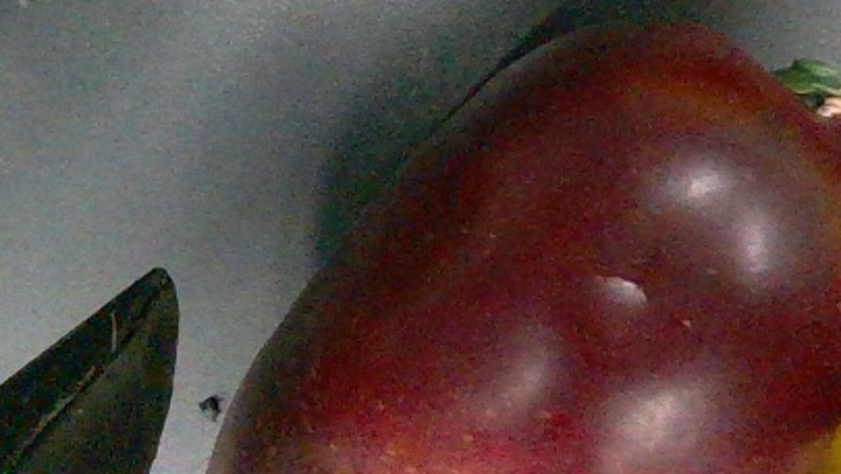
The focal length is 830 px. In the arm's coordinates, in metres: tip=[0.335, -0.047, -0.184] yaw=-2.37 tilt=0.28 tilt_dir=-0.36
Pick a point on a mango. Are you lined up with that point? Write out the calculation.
Mango: at (574, 362)
Spot straight below the gripper: (514, 305)
Offset right in the image: about 0.006 m
Offset up in the image: about 0.004 m
Image right, in the arm's axes = (cos(yaw), sin(yaw)) = (cos(-2.37), sin(-2.37)) = (-0.717, -0.697)
Image up, in the arm's axes = (-sin(yaw), cos(yaw)) = (0.697, -0.717)
Move = offset right * image right + offset up * image up = 0.006 * (-0.717, -0.697) + 0.004 * (0.697, -0.717) = (-0.002, -0.007) m
New position = tip + move = (0.335, -0.047) + (-0.002, -0.007) = (0.333, -0.054) m
Length of the move = sqrt((-0.002)^2 + (-0.007)^2) = 0.007 m
Lined up (within 0.02 m)? 0.007 < 0.02, so yes
